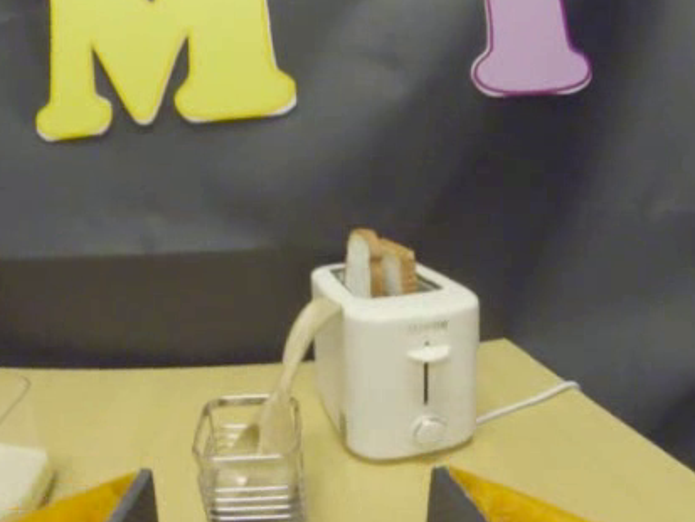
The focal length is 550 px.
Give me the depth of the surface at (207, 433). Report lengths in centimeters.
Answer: 37.7
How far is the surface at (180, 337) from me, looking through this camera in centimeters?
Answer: 69.4
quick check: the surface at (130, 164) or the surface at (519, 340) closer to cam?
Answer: surface at (130, 164)
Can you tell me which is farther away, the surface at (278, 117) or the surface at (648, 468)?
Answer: surface at (278, 117)
